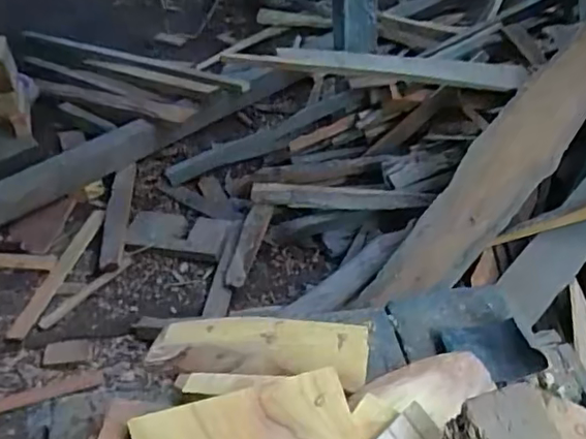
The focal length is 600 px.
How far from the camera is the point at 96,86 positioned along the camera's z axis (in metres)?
2.26

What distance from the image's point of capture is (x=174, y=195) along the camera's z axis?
1860 millimetres

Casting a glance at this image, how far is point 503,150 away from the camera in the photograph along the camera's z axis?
141.3 centimetres

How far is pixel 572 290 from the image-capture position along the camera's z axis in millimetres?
1235

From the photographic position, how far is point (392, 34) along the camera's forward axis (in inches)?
90.63

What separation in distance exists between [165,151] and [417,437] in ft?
5.11

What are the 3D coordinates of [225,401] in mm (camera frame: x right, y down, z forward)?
(-70, 193, 639)

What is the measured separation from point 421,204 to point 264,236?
439mm

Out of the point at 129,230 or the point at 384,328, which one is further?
the point at 129,230

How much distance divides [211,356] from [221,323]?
58 millimetres

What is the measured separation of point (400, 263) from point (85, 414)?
2.785ft

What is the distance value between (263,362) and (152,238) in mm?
1026

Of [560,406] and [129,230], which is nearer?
[560,406]

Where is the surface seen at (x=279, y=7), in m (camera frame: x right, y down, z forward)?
(-0.056, -0.967, 2.804)

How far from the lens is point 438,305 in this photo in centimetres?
85.9

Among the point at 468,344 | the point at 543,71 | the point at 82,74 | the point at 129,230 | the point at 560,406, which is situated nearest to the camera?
the point at 560,406

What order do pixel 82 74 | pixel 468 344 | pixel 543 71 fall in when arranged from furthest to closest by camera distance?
1. pixel 82 74
2. pixel 543 71
3. pixel 468 344

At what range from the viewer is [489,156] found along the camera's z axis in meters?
1.42

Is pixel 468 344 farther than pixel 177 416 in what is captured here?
Yes

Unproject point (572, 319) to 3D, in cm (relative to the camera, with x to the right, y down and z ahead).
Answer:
(59.5, 21.4, 123.7)

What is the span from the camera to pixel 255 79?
85.07 inches

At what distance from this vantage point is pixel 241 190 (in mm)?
1846

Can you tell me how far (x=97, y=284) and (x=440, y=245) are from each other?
915 mm
